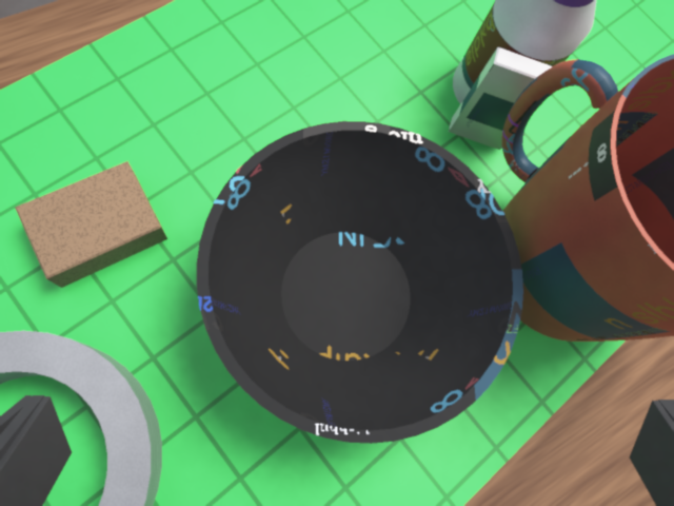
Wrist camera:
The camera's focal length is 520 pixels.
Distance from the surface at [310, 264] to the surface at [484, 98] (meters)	0.12
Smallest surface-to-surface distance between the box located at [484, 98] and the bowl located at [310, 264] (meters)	0.05
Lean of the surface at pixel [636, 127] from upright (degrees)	2
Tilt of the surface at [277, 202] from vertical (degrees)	31
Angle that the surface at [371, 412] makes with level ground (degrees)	63
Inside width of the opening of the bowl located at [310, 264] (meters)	0.12
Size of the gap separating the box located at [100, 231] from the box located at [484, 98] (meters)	0.16
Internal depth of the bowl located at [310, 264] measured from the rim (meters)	0.05
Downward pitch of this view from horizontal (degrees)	72
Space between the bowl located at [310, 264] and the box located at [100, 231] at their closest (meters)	0.04
